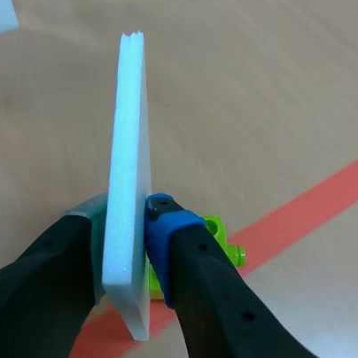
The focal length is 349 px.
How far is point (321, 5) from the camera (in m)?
0.303
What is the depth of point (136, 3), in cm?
28.8
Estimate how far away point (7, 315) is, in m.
0.066
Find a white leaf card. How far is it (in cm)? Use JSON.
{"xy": [127, 175], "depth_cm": 9.2}
